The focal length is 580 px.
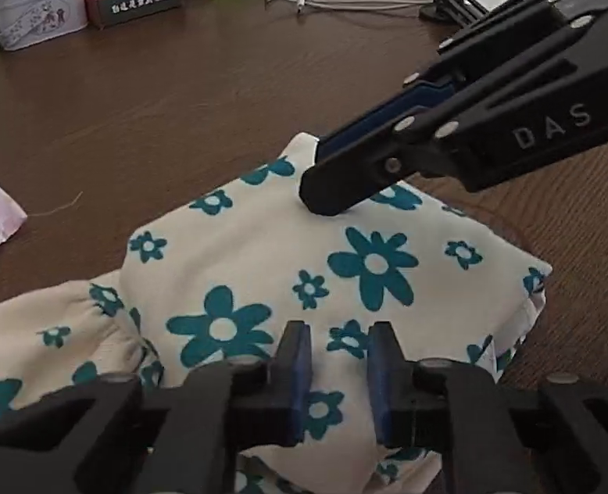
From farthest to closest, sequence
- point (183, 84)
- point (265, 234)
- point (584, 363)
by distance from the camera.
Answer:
point (183, 84)
point (584, 363)
point (265, 234)

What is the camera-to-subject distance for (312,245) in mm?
185

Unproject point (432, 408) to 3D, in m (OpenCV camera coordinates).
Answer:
(0.023, 0.030, 0.102)

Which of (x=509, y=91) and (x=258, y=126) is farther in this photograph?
(x=258, y=126)

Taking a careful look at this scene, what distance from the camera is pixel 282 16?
0.572 meters

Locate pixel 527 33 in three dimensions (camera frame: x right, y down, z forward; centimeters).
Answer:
(7.8, -7.4, 18.3)

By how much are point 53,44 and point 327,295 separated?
0.530 metres

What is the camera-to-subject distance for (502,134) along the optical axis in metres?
0.131

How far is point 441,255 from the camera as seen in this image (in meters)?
0.189

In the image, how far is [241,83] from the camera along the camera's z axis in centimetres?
43.8

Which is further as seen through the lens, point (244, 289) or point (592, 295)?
point (592, 295)

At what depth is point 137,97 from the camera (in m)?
0.432

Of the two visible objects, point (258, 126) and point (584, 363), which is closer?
point (584, 363)

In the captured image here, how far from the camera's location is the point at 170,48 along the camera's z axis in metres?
0.516

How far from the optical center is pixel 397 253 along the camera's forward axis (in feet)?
0.615

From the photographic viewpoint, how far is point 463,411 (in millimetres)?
89

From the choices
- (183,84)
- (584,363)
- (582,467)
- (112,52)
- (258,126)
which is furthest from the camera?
(112,52)

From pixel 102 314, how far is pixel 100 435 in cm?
12.7

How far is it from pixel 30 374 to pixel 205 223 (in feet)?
0.255

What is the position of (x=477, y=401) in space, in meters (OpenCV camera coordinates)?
(0.028, 0.026, 0.091)

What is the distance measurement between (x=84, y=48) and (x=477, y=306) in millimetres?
501

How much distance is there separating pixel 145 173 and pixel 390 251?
0.663 feet

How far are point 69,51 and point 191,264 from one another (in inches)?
18.02
